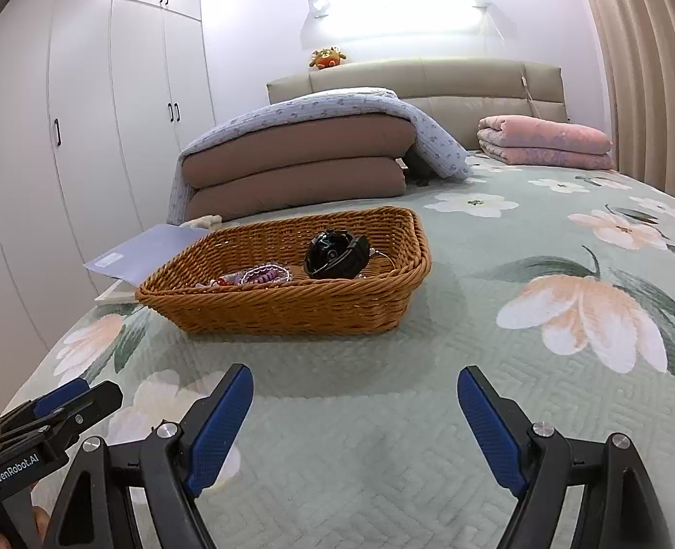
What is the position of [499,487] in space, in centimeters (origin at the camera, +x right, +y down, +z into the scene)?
(8.2, 11.0, 10.9)

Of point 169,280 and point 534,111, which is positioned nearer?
point 169,280

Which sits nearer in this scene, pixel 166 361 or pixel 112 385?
pixel 112 385

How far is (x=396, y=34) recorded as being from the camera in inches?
57.43

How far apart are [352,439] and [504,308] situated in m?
0.18

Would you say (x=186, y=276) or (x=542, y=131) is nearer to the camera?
(x=186, y=276)

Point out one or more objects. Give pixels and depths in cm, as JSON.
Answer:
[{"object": "brown woven wicker basket", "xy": [290, 295], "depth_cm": 21.1}, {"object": "pale blue quilt", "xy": [293, 114], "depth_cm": 67.3}, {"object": "folded pink blanket", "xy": [544, 141], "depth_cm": 96.6}]

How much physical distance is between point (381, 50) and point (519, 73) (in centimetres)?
88.8

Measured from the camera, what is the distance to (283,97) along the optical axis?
162.1 cm

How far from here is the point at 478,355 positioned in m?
0.20

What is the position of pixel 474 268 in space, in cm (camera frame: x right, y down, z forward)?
(15.5, -0.8, 31.8)

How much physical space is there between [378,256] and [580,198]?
58.7cm

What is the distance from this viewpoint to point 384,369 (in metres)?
0.21

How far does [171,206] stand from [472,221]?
32.51 inches

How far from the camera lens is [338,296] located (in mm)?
213

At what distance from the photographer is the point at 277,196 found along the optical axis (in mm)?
736

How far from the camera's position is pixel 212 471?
0.221ft

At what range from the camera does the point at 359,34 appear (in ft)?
4.93
